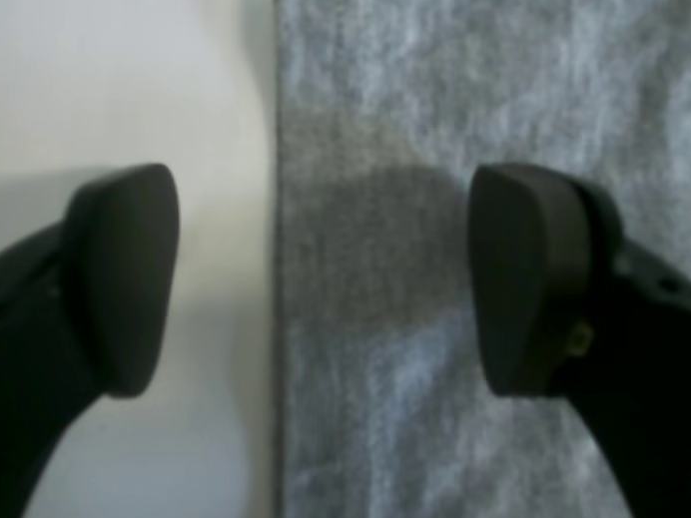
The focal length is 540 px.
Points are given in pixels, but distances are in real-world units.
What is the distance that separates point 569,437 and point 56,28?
148mm

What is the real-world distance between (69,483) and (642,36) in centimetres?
16.0

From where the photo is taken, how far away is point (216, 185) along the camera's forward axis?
121 millimetres

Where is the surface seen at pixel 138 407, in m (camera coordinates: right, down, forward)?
(-0.046, 0.033, 0.120)

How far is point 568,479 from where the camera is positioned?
11.7 cm

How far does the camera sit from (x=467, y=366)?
0.117m

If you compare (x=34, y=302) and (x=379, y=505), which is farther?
(x=379, y=505)

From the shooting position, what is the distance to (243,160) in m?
0.121

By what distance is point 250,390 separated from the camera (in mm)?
120

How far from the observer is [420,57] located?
119mm

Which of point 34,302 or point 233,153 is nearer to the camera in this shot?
point 34,302

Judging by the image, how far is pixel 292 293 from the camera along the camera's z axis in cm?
11.6

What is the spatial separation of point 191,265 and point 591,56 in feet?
0.330

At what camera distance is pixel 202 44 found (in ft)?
0.403

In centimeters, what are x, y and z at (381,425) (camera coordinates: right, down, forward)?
(0.8, 3.5, 11.6)

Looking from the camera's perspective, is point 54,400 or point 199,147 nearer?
point 54,400

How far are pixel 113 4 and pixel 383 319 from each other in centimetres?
9.6

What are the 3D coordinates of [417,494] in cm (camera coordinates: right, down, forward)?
(1.5, 4.9, 11.6)

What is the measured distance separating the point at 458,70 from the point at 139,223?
7.5 cm

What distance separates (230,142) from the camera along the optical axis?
121 millimetres
